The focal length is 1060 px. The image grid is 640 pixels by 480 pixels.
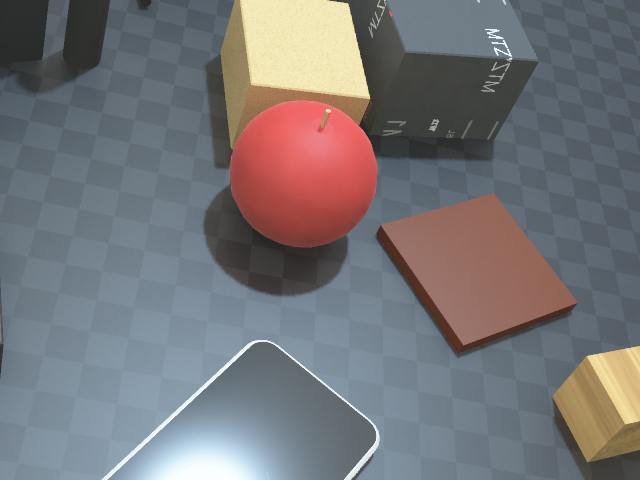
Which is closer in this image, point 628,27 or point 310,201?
point 310,201

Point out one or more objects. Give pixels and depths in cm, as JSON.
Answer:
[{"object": "box", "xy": [290, 59], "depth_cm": 55.0}]

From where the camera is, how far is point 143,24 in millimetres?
610

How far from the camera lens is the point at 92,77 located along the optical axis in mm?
571

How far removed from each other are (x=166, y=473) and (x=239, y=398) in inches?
1.93

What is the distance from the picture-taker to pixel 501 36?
58.9 cm

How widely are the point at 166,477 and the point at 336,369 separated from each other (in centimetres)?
10.3

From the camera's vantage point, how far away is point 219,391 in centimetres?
46.0

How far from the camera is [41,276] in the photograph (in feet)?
1.579

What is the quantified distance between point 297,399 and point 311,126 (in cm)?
12.7

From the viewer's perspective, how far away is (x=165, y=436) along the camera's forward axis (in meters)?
0.439

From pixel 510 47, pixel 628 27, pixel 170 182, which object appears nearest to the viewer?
pixel 170 182

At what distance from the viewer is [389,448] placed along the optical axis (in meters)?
0.475

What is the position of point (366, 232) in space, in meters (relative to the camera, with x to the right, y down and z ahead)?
(0.024, -0.004, 0.555)

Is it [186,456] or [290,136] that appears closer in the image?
[186,456]

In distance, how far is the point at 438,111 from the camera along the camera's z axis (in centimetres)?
60.0

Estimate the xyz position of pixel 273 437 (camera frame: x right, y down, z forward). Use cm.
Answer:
(-2.0, 8.5, 45.3)

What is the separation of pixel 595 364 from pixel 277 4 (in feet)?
0.836
